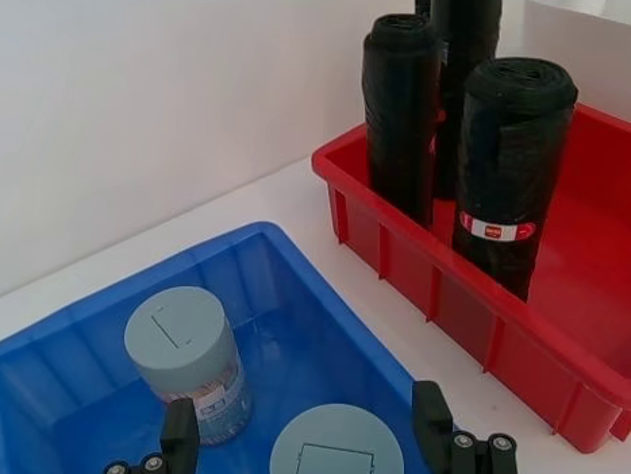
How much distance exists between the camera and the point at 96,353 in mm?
289

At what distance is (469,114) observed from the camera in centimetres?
23.0

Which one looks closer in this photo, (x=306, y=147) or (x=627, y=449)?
(x=627, y=449)

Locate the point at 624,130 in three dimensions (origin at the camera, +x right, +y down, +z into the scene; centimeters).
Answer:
(19.7, -6.8, 34.9)

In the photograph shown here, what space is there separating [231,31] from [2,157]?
0.591ft

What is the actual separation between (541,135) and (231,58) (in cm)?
25.0

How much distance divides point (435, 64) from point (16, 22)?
9.55 inches

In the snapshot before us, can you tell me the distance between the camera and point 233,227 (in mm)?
426

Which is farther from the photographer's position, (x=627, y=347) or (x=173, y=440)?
(x=627, y=347)

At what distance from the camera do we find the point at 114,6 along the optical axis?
32.6 cm

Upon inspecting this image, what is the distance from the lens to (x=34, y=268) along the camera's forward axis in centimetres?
39.3

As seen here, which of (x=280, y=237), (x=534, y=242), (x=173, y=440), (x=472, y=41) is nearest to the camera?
(x=173, y=440)

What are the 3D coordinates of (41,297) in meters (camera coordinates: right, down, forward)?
(-0.207, 0.046, 0.388)

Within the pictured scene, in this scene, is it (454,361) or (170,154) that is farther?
(170,154)

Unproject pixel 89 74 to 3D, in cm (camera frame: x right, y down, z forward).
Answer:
(-14.9, -10.7, 34.0)

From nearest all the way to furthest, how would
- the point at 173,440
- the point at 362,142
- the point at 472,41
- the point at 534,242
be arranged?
the point at 173,440, the point at 534,242, the point at 472,41, the point at 362,142

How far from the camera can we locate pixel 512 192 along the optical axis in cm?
23.9

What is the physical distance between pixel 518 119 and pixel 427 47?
8.4 centimetres

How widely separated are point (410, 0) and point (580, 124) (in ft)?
0.596

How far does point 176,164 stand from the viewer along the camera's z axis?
416 millimetres

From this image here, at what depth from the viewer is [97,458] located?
0.282 meters

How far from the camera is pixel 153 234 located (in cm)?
42.9

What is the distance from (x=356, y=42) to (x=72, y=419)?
0.355m
